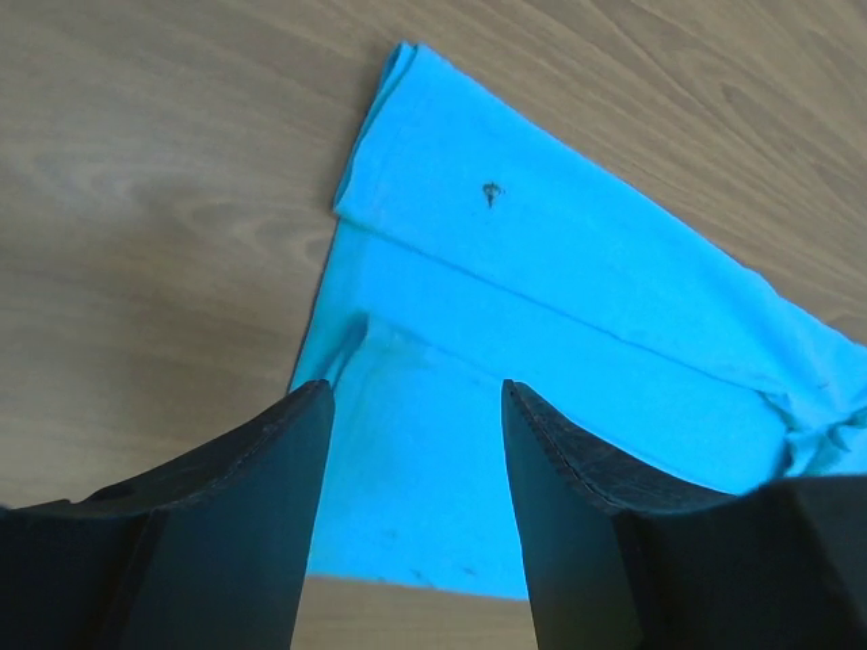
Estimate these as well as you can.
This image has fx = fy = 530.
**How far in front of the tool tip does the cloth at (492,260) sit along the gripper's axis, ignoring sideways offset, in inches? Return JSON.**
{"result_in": 4.2}

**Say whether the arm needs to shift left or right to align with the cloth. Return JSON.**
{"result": "right"}

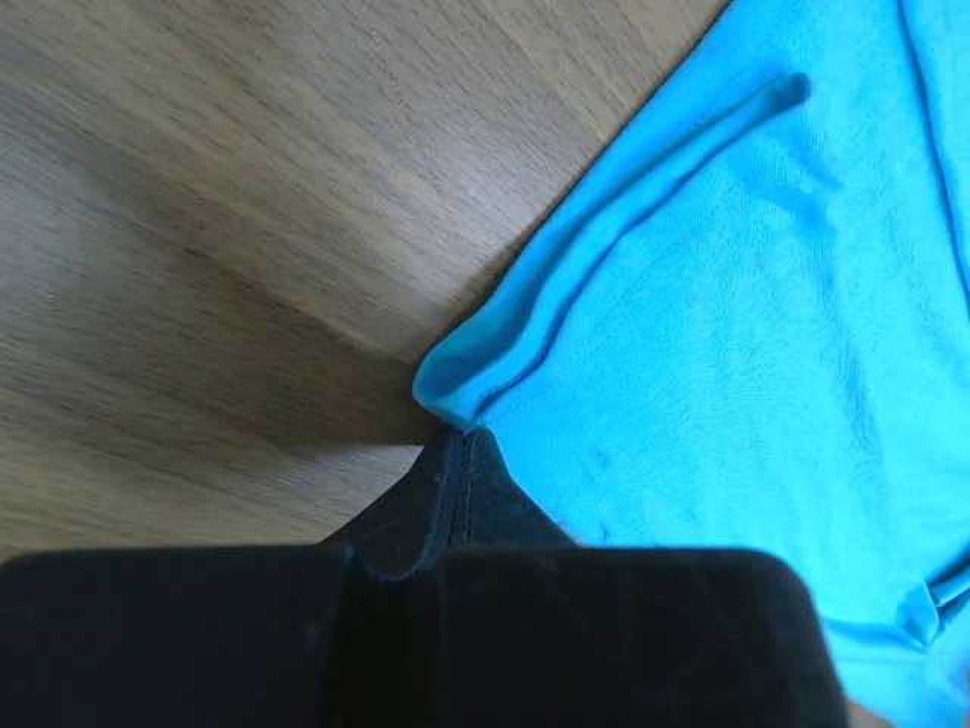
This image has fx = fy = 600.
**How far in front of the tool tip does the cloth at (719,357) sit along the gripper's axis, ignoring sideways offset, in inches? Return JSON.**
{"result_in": 1.4}

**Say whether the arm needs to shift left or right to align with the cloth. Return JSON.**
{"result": "right"}

